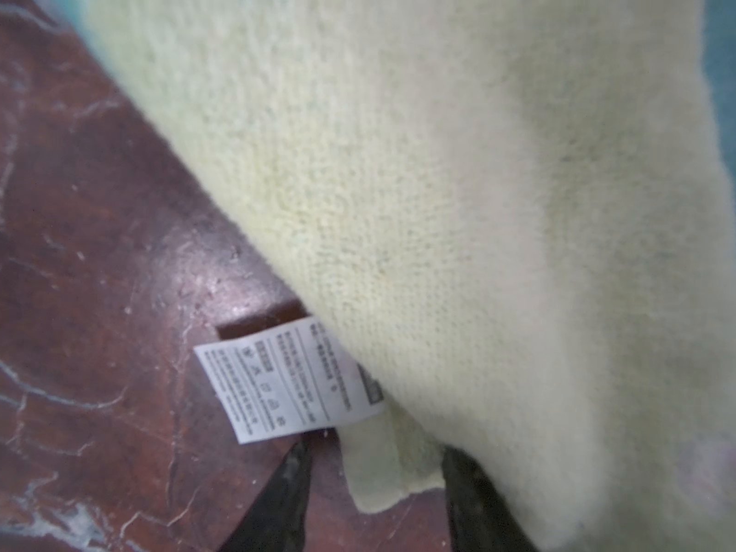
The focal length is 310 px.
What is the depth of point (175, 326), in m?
0.09
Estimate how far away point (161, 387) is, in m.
0.09
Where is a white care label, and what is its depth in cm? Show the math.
Position in the image: (288, 382)
Opposite edges: (276, 326), (304, 431)
Size in the image = √((304 - 276)² + (431 - 326)²) = 109 px
True size ≈ 3.1 cm
Depth = focal length × true size / size in the image = 310 × 3.1 / 109 = 8.8 cm
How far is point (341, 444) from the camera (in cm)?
8.9
